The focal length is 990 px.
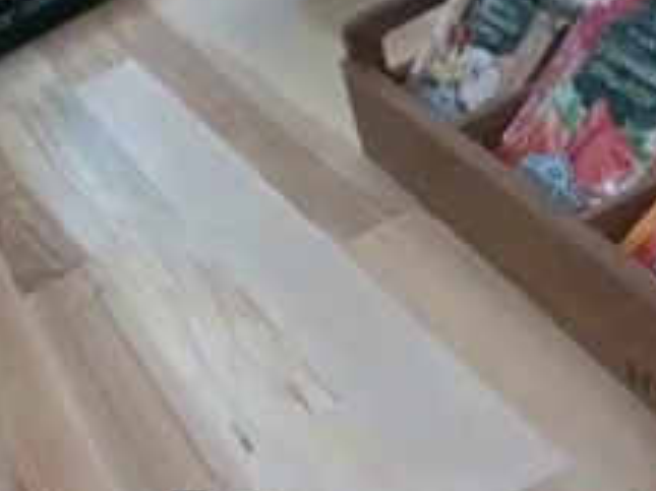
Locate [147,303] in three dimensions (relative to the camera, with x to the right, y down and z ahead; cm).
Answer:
(-8.1, 2.6, 44.2)

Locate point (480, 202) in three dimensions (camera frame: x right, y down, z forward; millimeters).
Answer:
(55, -15, 397)

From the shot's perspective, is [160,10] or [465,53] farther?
[160,10]

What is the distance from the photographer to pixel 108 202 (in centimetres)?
51.4

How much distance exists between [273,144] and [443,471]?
0.231 meters

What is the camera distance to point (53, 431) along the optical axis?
39.0 centimetres

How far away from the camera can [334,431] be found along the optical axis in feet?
1.175

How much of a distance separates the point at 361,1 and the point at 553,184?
0.887ft

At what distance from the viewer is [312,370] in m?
0.385

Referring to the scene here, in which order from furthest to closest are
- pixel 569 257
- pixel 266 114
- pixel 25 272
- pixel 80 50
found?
pixel 80 50, pixel 266 114, pixel 25 272, pixel 569 257

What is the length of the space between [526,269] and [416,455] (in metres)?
0.083

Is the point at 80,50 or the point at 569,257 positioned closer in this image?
the point at 569,257

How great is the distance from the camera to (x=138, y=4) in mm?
706

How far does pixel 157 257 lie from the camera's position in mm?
468

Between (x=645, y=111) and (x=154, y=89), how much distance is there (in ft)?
1.040

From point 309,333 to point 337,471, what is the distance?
7.2 centimetres

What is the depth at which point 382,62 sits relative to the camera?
0.466 meters

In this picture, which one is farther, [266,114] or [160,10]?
[160,10]

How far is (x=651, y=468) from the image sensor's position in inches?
12.64

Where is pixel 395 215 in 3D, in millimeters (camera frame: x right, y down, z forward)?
(26, -12, 448)

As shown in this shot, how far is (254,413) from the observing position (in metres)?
0.375

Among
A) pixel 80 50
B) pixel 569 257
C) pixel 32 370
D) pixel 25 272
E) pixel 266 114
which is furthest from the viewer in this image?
pixel 80 50

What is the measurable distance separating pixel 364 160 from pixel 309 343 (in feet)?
0.394
